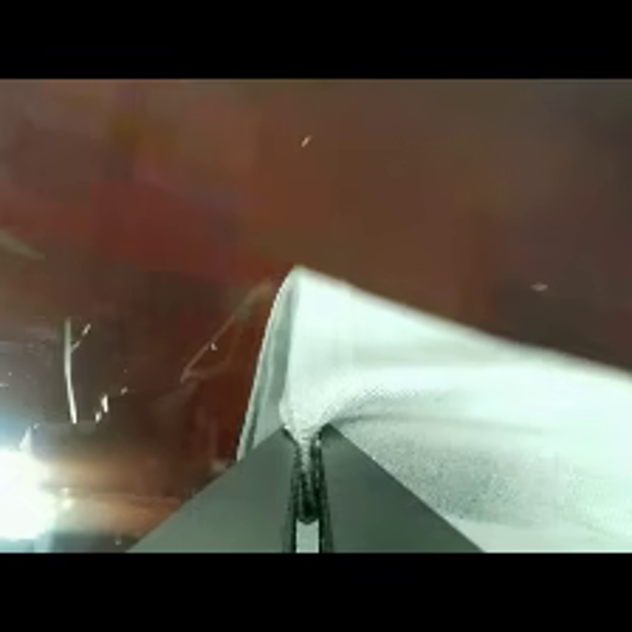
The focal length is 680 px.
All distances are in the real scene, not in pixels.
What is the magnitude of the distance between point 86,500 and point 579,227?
22.3 cm

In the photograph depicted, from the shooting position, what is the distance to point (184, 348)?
24.2 cm

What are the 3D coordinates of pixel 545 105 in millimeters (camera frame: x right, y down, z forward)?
(104, -92, 281)

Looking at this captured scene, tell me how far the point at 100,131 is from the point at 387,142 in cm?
10.8

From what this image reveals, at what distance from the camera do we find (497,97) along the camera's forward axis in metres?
0.276

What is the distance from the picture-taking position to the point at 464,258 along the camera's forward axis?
27.1cm

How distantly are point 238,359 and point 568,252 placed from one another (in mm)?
146

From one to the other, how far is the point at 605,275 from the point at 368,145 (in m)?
0.117

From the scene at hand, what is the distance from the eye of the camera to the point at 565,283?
0.925 feet

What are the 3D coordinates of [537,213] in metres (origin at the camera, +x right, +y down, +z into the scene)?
(0.100, -0.047, 0.280)

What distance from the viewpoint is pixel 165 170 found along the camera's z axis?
0.242 metres

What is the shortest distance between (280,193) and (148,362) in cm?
7.9

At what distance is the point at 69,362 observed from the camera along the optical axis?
232 mm

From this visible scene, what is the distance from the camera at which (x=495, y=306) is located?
0.897ft

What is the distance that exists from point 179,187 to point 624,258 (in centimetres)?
19.0

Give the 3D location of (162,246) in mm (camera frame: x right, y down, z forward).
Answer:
(-47, -28, 241)

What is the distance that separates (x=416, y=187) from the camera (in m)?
0.266

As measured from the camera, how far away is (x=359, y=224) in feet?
0.853
